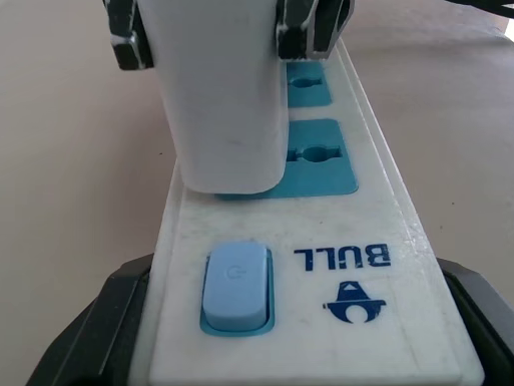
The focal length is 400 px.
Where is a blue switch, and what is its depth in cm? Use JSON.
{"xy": [235, 288], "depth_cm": 6.6}
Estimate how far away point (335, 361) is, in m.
0.061
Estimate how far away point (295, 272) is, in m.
0.073
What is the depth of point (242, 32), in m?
0.061
